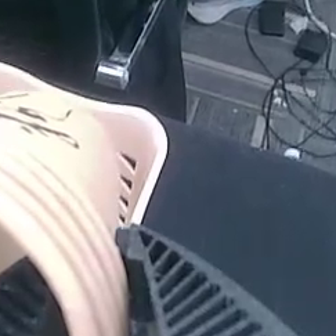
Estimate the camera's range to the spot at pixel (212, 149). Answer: 16.6 inches.
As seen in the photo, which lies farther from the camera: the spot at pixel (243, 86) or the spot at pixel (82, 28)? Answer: The spot at pixel (243, 86).
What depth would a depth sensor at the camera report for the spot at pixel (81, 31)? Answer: 18.9 inches.
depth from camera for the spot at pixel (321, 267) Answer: 15.5 inches.
